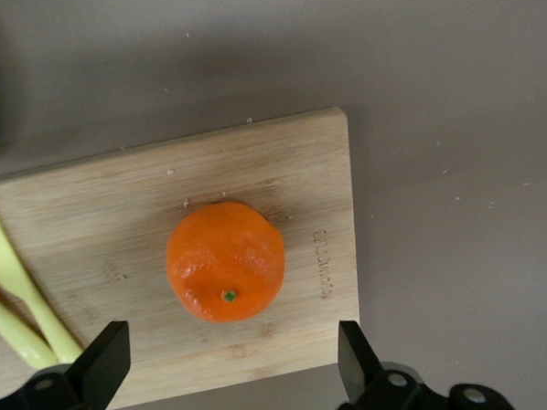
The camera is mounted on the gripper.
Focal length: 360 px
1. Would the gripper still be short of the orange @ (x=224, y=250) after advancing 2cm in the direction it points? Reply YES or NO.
YES
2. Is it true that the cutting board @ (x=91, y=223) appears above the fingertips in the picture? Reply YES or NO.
YES
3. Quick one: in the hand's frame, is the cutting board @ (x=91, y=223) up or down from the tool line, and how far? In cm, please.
up by 3.7cm
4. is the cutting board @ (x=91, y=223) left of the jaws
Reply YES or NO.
YES
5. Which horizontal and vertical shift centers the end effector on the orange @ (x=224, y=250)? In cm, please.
left by 0.8cm / up by 2.9cm
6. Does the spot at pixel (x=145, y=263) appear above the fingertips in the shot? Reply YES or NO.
YES
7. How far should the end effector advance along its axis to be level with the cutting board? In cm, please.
approx. 7.3cm
